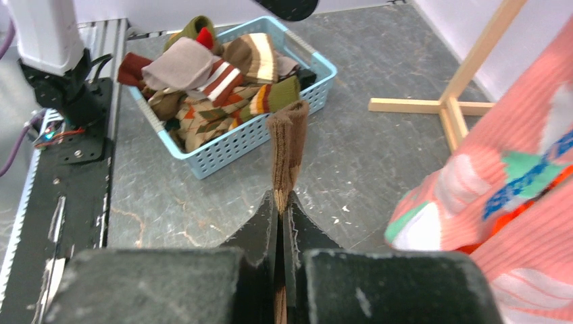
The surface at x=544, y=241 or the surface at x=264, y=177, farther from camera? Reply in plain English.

The surface at x=264, y=177 is deeper.

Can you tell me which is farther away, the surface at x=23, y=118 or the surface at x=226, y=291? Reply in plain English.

The surface at x=23, y=118 is deeper.

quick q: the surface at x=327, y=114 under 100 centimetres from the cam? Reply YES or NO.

YES.

